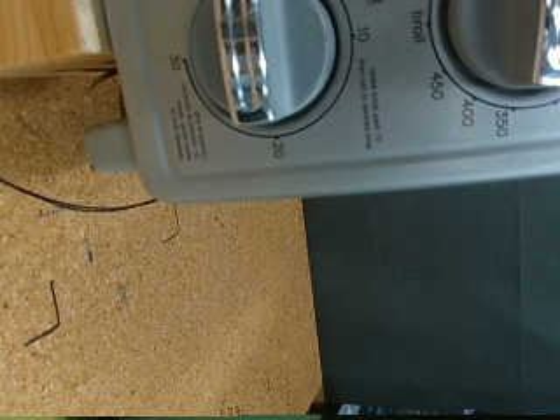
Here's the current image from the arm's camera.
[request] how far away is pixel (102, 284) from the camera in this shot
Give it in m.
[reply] Somewhere near 0.244 m.
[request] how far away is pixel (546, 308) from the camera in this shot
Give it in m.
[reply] Somewhere near 0.467 m.
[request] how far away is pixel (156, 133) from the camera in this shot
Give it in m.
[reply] Somewhere near 0.147 m.
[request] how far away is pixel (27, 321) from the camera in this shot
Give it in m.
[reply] Somewhere near 0.203 m.
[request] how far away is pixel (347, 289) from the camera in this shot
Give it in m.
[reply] Somewhere near 0.525 m.
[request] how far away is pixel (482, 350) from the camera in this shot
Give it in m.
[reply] Somewhere near 0.498 m.
